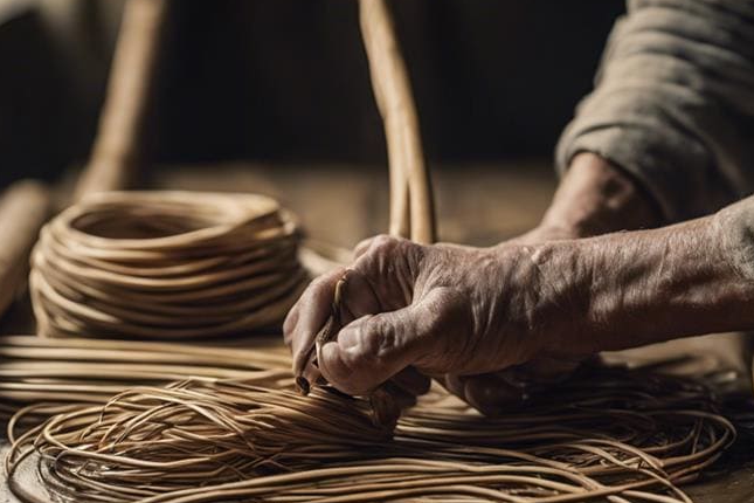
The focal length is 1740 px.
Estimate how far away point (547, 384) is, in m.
0.68
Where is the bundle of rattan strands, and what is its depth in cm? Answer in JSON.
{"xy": [165, 267], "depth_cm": 73.1}
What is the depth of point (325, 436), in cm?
64.3
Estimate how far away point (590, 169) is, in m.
0.77
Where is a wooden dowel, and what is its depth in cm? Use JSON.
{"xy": [125, 94], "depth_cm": 113.8}
